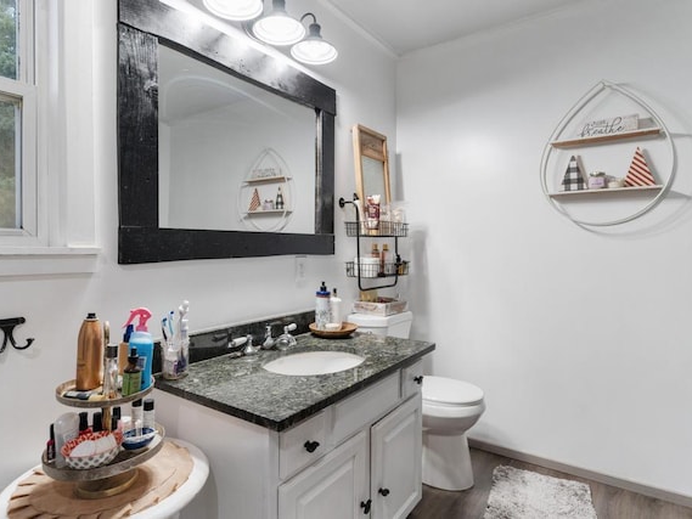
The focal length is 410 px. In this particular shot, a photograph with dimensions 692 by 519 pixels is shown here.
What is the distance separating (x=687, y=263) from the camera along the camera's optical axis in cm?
198

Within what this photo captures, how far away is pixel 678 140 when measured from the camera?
1972 mm

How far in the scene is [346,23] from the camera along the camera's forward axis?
2344mm

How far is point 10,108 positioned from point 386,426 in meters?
1.55

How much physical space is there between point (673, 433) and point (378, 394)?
5.35ft

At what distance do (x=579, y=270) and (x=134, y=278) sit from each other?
2.16m

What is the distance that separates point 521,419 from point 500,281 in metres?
0.82

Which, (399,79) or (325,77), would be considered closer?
(325,77)

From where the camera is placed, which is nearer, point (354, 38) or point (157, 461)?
point (157, 461)

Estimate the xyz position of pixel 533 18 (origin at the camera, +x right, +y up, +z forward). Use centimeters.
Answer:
(107, 137, 233)

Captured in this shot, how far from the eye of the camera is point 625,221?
2097 millimetres

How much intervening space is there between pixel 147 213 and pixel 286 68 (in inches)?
39.7

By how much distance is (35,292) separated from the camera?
3.65ft

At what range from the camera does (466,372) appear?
259cm

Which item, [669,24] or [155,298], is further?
[669,24]

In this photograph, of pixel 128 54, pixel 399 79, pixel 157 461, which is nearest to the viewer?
pixel 157 461

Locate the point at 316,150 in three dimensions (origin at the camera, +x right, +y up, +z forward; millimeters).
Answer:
(-154, 574, 2150)

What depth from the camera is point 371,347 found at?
69.4 inches

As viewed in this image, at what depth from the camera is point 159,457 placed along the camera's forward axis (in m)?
1.12

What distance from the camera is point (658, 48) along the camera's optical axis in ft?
6.65

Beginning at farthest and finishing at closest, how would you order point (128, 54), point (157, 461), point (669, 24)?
point (669, 24) → point (128, 54) → point (157, 461)

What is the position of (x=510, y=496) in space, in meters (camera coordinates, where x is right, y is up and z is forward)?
(0.82, -1.18, 2.04)

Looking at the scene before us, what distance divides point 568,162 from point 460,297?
984mm
